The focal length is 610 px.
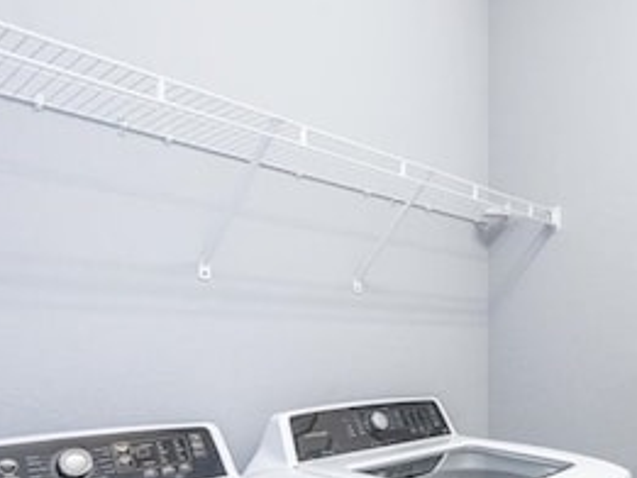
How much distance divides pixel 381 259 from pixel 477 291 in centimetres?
54

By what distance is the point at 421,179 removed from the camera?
6.88 ft

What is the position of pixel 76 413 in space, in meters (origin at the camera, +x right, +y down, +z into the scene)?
(-0.50, 0.39, 1.43)

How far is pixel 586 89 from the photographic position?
7.18ft

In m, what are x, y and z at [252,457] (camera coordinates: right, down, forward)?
(-0.16, 0.59, 1.63)

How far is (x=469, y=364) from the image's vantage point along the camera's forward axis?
230cm

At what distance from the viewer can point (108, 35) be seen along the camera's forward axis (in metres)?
1.61

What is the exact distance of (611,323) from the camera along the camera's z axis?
1.98 m

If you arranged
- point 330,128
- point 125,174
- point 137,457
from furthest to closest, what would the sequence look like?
point 330,128 > point 125,174 > point 137,457

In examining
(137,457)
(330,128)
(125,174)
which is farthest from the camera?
(330,128)

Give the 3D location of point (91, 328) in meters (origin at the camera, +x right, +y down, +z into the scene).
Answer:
(-0.47, 0.21, 1.50)

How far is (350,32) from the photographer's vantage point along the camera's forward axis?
2.09 metres

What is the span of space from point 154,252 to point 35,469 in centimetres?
55

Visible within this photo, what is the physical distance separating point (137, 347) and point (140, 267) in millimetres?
188

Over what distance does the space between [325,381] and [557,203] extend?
3.65 ft

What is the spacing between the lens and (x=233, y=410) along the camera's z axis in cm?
166

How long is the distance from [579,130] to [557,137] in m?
0.09

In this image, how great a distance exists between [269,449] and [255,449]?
0.37 ft

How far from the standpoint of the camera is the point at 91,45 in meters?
1.58

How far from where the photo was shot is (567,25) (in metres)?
2.30

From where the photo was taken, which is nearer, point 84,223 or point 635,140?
point 84,223

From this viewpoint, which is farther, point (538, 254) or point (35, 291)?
point (538, 254)
